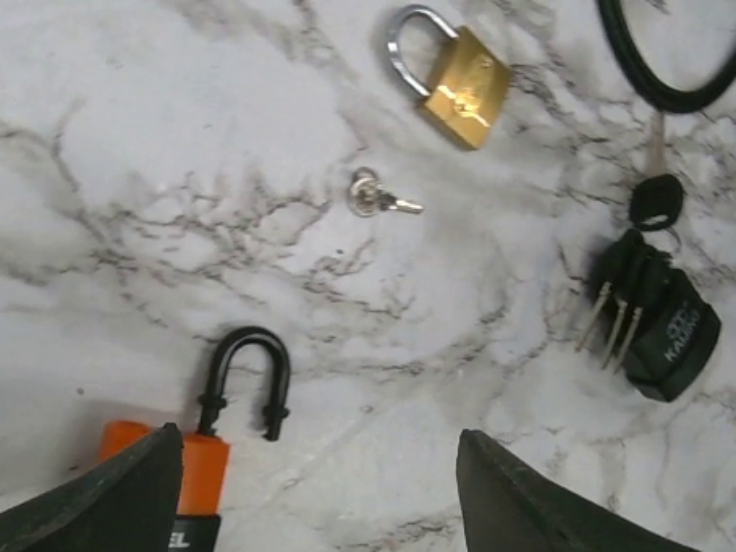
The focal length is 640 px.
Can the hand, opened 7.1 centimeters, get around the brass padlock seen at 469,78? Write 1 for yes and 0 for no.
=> 1
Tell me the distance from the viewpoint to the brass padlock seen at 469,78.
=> It's about 24.8 centimeters away.
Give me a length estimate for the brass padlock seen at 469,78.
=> It's 5.7 centimeters long.
